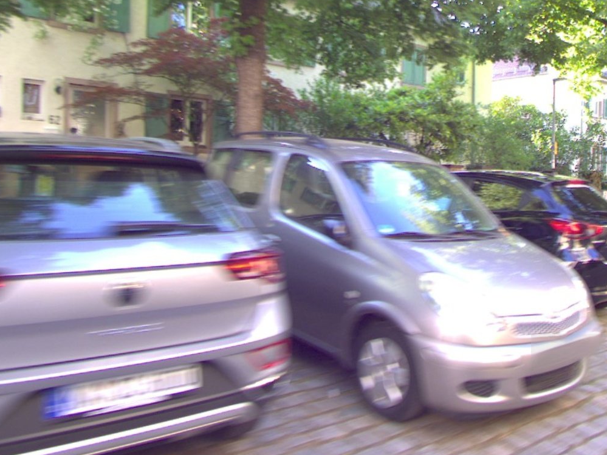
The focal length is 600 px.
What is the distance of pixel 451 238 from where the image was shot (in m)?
3.93

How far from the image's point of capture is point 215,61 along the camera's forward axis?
12872 mm

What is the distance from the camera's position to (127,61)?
537 inches

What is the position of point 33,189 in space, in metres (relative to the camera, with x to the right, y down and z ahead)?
(-1.13, -0.16, 2.66)

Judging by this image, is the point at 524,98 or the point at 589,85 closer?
the point at 589,85

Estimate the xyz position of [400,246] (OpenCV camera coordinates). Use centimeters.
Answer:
(60, 11, 368)

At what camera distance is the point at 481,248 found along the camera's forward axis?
3.80 meters

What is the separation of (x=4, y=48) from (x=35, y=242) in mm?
13762

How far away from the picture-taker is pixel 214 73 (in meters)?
14.3

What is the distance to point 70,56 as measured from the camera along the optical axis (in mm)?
14921

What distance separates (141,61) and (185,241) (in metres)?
11.6

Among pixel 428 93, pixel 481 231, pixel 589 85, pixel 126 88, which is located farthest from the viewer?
pixel 589 85

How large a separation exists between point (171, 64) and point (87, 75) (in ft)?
10.6

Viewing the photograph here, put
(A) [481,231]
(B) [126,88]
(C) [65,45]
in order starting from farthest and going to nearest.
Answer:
(C) [65,45] > (B) [126,88] > (A) [481,231]

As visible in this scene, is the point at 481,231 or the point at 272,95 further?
the point at 272,95

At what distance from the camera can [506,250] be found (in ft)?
12.4

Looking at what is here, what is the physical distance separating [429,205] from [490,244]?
27.5 inches

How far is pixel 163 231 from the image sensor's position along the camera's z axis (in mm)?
2543

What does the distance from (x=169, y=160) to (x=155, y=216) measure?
0.30 meters

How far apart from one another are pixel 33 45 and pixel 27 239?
13.9 m

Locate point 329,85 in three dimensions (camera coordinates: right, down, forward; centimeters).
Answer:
(64, -336, 1463)

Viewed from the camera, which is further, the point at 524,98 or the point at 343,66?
the point at 524,98

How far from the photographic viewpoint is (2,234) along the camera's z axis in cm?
233
